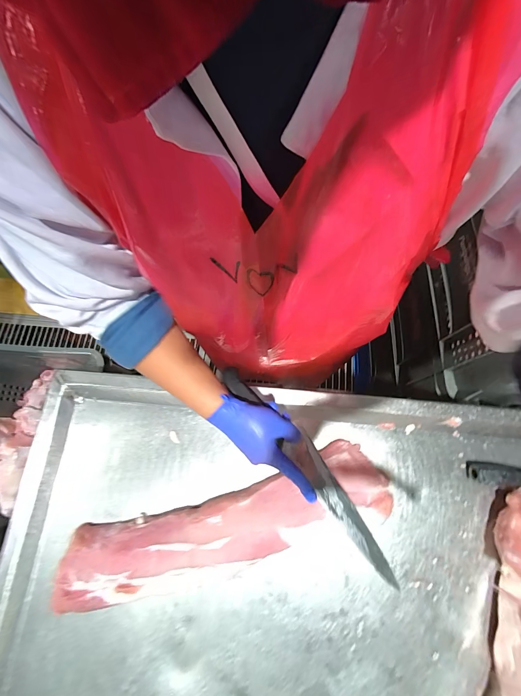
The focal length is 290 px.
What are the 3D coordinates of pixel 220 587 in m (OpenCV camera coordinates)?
(-0.062, 0.371, 0.453)

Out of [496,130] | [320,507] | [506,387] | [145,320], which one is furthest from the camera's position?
[506,387]

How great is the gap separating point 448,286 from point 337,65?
0.587 metres

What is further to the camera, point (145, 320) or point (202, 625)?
point (202, 625)

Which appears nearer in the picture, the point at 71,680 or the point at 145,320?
the point at 145,320

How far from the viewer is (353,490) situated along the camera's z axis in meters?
0.466

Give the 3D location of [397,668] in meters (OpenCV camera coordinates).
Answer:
(0.206, 0.482, 0.441)

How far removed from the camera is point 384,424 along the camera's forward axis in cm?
51.8

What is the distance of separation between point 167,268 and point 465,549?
0.616 m

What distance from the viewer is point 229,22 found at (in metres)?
0.110

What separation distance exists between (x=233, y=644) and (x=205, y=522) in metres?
0.189

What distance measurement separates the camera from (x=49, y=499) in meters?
0.512

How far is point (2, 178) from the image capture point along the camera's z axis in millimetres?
200

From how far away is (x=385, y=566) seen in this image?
37.7 cm

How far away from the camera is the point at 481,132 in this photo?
0.169m

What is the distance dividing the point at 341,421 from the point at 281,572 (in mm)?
259

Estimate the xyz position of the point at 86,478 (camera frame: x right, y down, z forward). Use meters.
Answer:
(-0.315, 0.235, 0.528)

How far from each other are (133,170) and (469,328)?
2.048 feet

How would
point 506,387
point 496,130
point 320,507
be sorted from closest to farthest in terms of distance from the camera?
point 496,130, point 320,507, point 506,387

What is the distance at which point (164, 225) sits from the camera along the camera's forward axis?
8.99 inches

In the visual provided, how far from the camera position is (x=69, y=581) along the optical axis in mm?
444

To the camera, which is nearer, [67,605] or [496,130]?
[496,130]

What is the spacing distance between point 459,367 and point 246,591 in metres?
0.562
